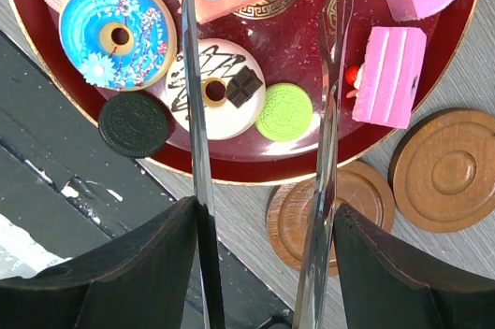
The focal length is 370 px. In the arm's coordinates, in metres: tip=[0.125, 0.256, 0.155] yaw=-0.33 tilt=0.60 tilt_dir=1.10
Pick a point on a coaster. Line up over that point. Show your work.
Coaster: at (453, 164)
Spot straight below the gripper: (250, 139)
Offset right in the picture ~ 0.170 m
Offset up in the picture ~ -0.024 m
Picture right, in the arm's axes = (cos(yaw), sin(yaw)) = (cos(-0.33), sin(-0.33)) = (0.946, -0.324)
Picture up, in the arm's axes = (-sin(yaw), cos(yaw)) = (0.324, 0.946)
Move = offset right * picture right + offset up * picture up = 0.170 * (0.946, -0.324) + (-0.024) * (0.324, 0.946) = (0.153, -0.078) m
Target = tip + move = (0.125, 0.256) + (0.153, -0.078) = (0.278, 0.178) m
Distance to move = sqrt(0.153**2 + (-0.078)**2) = 0.172 m
Already lined up (within 0.02 m)? 0.172 >= 0.02, so no
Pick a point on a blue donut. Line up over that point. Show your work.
Blue donut: at (116, 25)
Spot straight below the gripper: (250, 139)
Offset right in the picture ~ -0.081 m
Offset up in the picture ~ 0.078 m
Picture right, in the arm's axes = (cos(yaw), sin(yaw)) = (cos(-0.33), sin(-0.33)) = (0.946, -0.324)
Picture up, in the arm's axes = (-sin(yaw), cos(yaw)) = (0.324, 0.946)
Move = offset right * picture right + offset up * picture up = -0.081 * (0.946, -0.324) + 0.078 * (0.324, 0.946) = (-0.051, 0.100) m
Target = tip + move = (0.125, 0.256) + (-0.051, 0.100) = (0.074, 0.356) m
Distance to move = sqrt((-0.051)**2 + 0.100**2) = 0.112 m
Already lined up (within 0.02 m)? 0.112 >= 0.02, so no
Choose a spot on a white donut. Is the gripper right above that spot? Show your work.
White donut: at (223, 58)
Spot straight below the gripper: (250, 139)
Offset right in the picture ~ -0.018 m
Offset up in the picture ~ 0.059 m
Picture right, in the arm's axes = (cos(yaw), sin(yaw)) = (cos(-0.33), sin(-0.33)) = (0.946, -0.324)
Picture up, in the arm's axes = (-sin(yaw), cos(yaw)) = (0.324, 0.946)
Move = offset right * picture right + offset up * picture up = -0.018 * (0.946, -0.324) + 0.059 * (0.324, 0.946) = (0.002, 0.062) m
Target = tip + move = (0.125, 0.256) + (0.002, 0.062) = (0.127, 0.318) m
Distance to move = sqrt(0.002**2 + 0.062**2) = 0.062 m
Lined up (within 0.02 m)? 0.062 >= 0.02, so no
